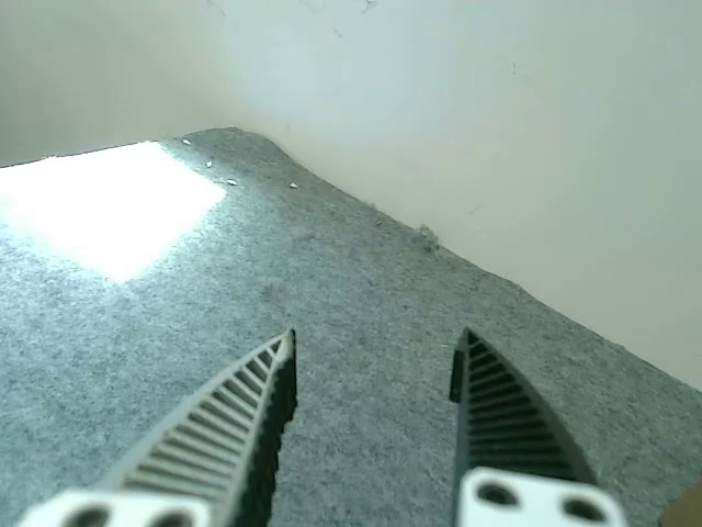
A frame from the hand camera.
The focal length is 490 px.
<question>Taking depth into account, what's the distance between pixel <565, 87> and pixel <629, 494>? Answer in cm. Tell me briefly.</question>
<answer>Between pixel <565, 87> and pixel <629, 494>, the distance is 32.9 centimetres.</answer>
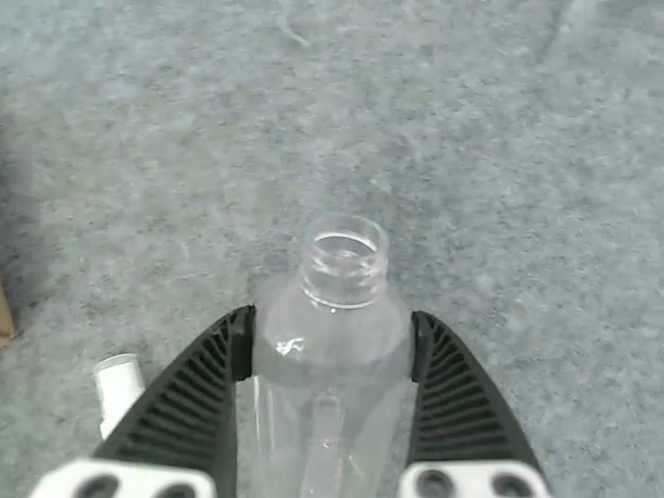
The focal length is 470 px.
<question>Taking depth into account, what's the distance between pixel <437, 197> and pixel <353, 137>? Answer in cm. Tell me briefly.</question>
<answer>Between pixel <437, 197> and pixel <353, 137>, the distance is 5.9 centimetres.</answer>
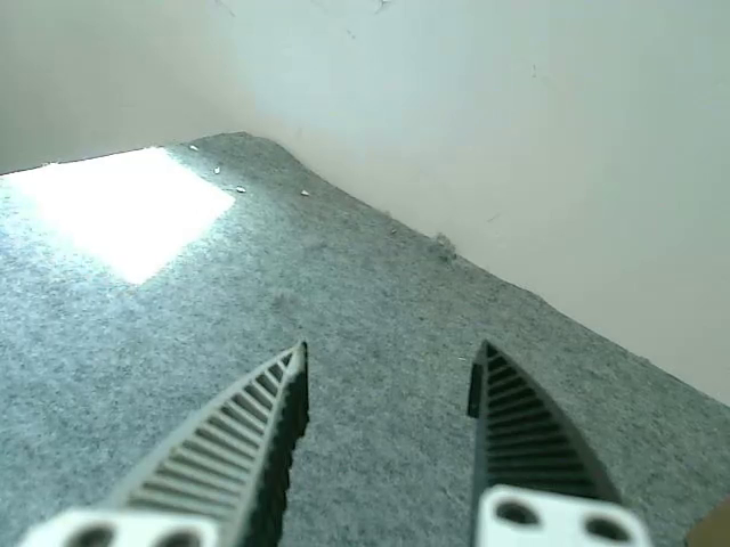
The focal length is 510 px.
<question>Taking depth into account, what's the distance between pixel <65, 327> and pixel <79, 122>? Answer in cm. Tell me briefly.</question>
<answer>Between pixel <65, 327> and pixel <79, 122>, the distance is 65.8 centimetres.</answer>
